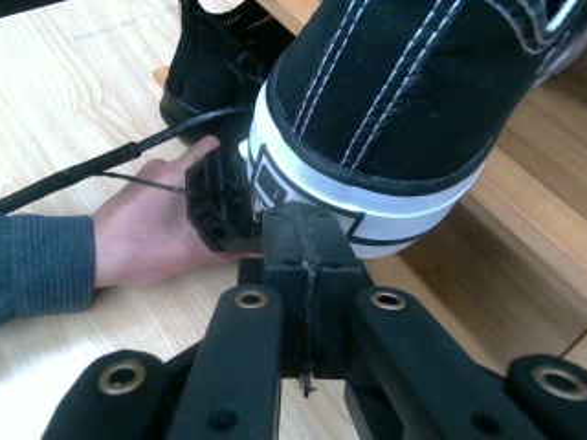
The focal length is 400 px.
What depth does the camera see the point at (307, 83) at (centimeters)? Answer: 14.2 centimeters
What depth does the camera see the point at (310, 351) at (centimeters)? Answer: 8.4 centimeters
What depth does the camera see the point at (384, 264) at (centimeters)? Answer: 34.8 centimeters
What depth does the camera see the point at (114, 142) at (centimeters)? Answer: 37.8 centimeters
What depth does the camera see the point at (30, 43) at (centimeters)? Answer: 43.4 centimeters
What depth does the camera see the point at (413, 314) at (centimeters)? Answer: 7.1 centimeters
